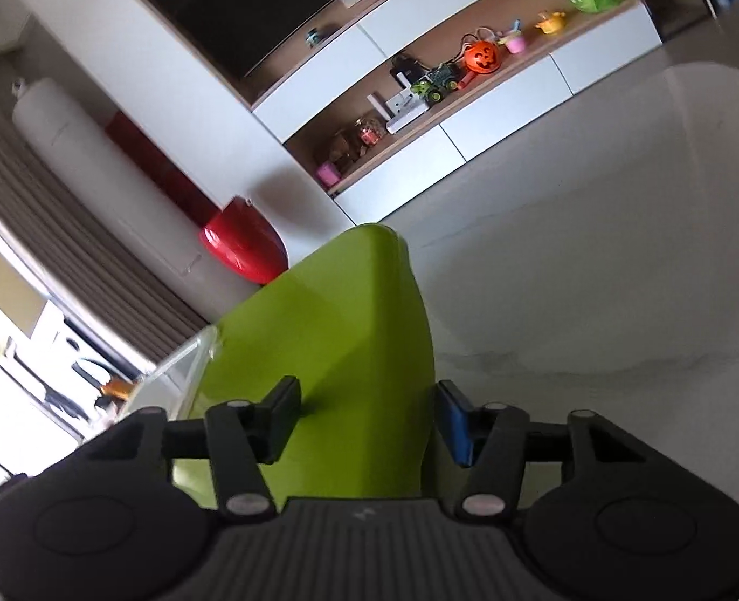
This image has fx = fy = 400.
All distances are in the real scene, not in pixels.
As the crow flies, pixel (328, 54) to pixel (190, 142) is 0.84 m.
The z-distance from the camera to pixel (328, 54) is 1.61 m.
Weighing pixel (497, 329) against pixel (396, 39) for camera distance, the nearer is pixel (497, 329).
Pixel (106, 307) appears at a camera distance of 1.67 m.
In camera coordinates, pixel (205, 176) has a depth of 1.94 m.
